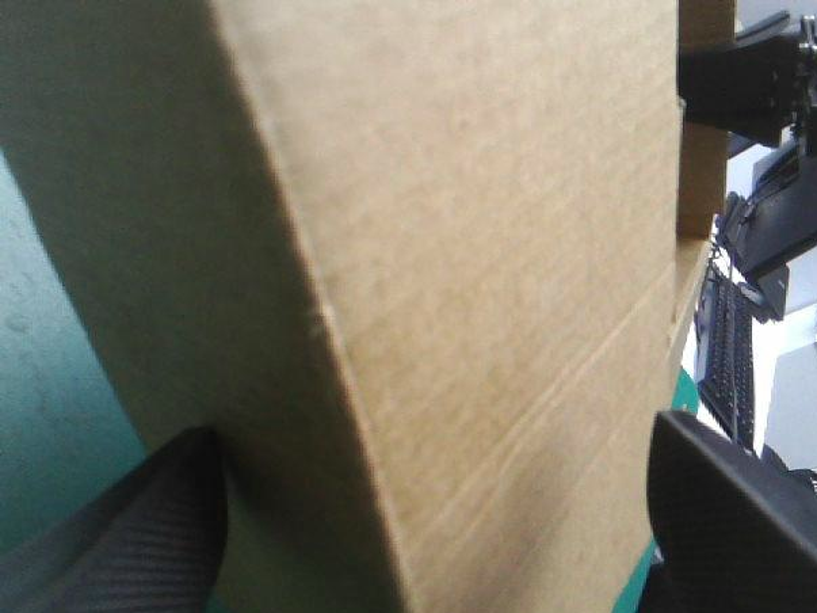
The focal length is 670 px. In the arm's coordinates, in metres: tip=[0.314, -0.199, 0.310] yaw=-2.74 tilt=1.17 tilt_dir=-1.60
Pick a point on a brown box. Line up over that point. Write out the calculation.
Brown box: at (359, 236)
Going straight down, the gripper lands at: (436, 468)
Gap right in the picture: about -0.040 m
Gap up in the picture: about 0.013 m
Picture right, in the arm's axes = (cos(yaw), sin(yaw)) = (cos(-2.74), sin(-2.74)) = (-0.920, -0.391)
Picture up, in the arm's axes = (-sin(yaw), cos(yaw)) = (0.391, -0.920)
Move = gap right * picture right + gap up * picture up = -0.040 * (-0.920, -0.391) + 0.013 * (0.391, -0.920) = (0.042, 0.004) m
Goal = tip + move = (0.314, -0.199) + (0.042, 0.004) = (0.356, -0.195) m
Length of the move = sqrt(0.042^2 + 0.004^2) = 0.042 m
Lined up before moving (within 0.02 m)? 0.042 >= 0.02, so no
